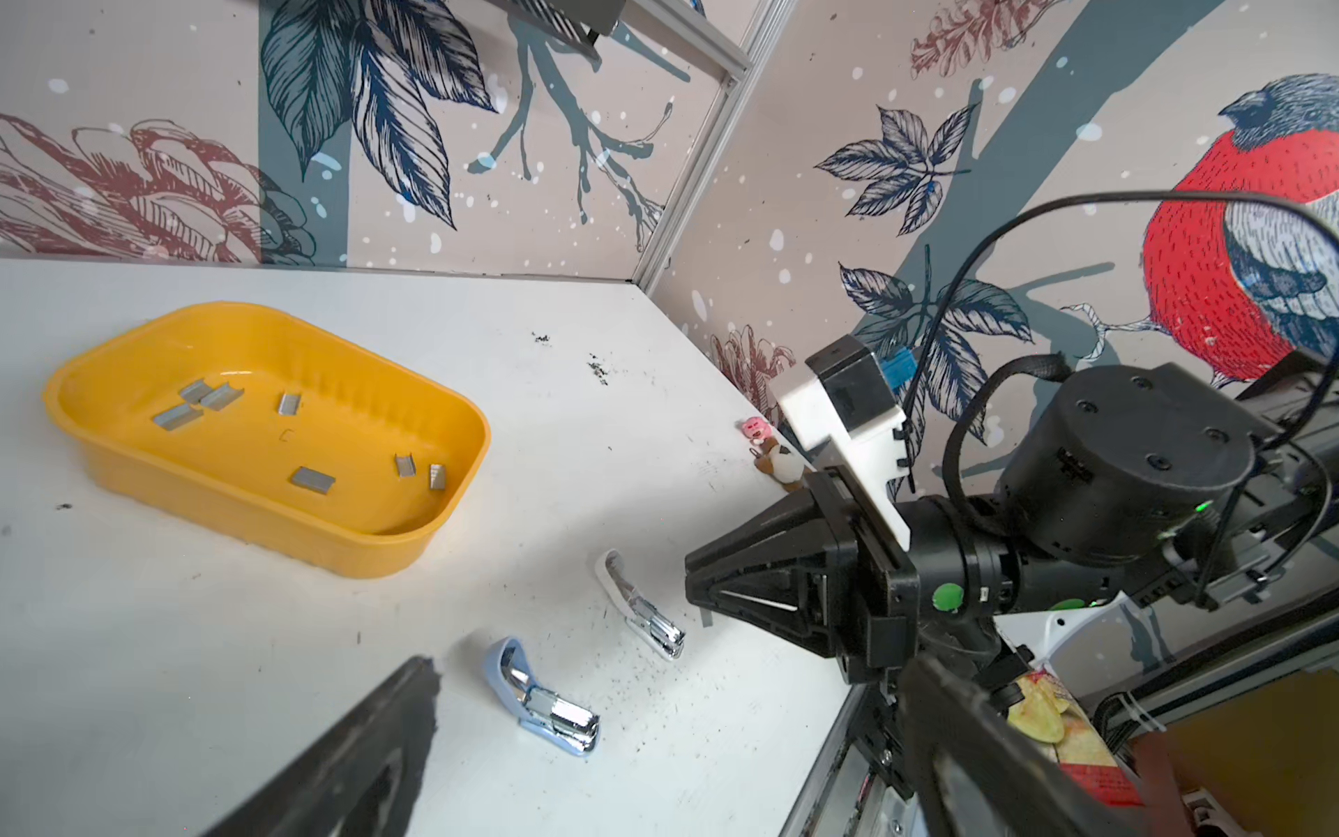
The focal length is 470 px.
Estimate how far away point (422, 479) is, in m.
0.43
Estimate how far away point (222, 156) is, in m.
0.47
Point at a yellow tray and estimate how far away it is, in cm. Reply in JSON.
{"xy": [328, 527], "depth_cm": 30.1}
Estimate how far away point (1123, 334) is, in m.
0.58
